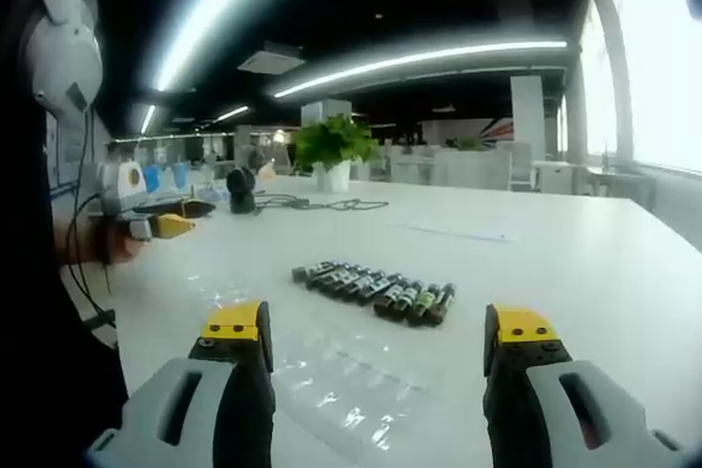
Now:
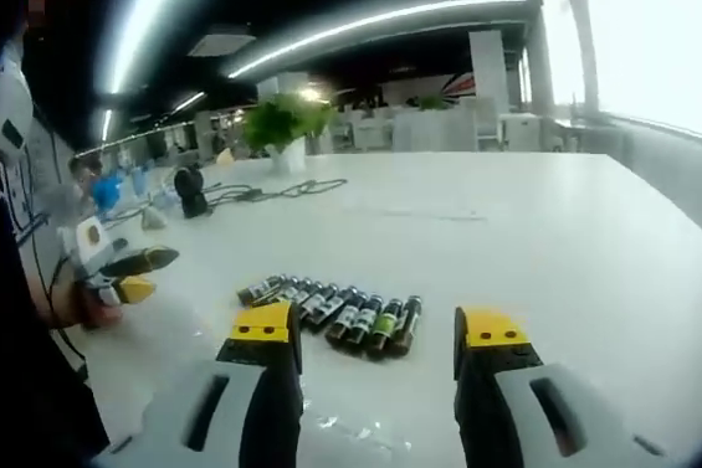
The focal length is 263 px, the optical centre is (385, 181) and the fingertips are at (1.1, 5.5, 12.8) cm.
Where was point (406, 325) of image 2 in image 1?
[443, 301]
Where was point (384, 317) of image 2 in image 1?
[424, 295]
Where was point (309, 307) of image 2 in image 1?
[360, 284]
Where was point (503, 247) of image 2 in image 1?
[528, 262]
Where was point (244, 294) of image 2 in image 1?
[298, 272]
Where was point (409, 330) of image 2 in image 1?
[444, 305]
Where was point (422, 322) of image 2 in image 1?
[455, 305]
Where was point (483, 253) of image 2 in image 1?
[510, 264]
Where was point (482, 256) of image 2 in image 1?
[509, 266]
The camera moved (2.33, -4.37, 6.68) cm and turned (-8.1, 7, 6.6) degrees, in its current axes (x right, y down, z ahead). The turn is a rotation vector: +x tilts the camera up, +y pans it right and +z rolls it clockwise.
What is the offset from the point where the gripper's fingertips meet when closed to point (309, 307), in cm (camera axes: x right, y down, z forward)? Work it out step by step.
Match in image 1: (360, 284)
Lens distortion: too large to triangulate
Depth: about 23.9 cm
Right of the camera: about -7.7 cm
Down from the camera: about 12.9 cm
From the fingertips = (right, down, depth) - fingertips = (-7.7, 12.9, 23.9) - (1.1, 5.5, 12.8) = (-8.8, 7.4, 11.1) cm
Between the fingers? no
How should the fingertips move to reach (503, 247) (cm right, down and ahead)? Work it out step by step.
Match in image 1: (528, 262)
Lens distortion: too large to triangulate
Depth: about 33.0 cm
Right of the camera: about 16.4 cm
Down from the camera: about 9.2 cm
From the fingertips = (right, down, depth) - fingertips = (16.4, 9.2, 33.0) - (1.1, 5.5, 12.8) = (15.3, 3.7, 20.2) cm
Between the fingers? no
